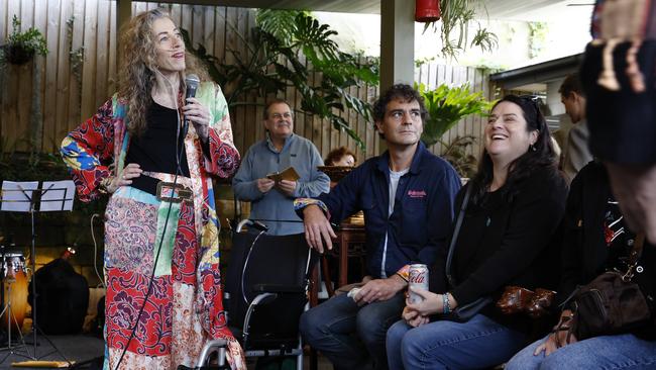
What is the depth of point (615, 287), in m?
2.381
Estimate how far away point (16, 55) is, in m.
8.820
